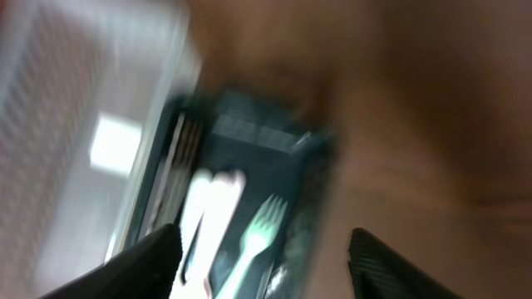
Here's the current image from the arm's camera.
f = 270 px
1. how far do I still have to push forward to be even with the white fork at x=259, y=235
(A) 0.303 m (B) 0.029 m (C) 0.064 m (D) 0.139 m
D
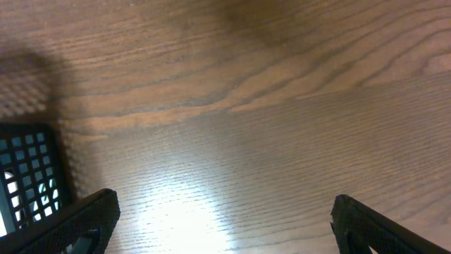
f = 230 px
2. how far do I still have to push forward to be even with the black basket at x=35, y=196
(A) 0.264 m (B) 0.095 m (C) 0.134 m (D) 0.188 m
B
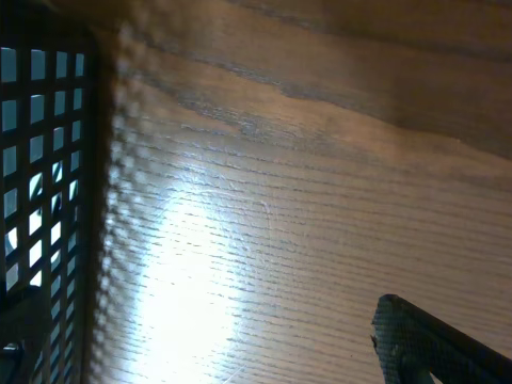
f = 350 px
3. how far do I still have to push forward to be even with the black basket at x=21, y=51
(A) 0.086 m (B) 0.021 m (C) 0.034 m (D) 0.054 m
C
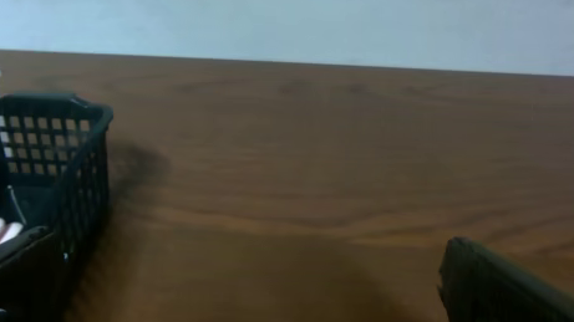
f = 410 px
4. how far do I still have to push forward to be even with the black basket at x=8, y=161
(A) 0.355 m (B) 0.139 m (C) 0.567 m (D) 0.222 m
D
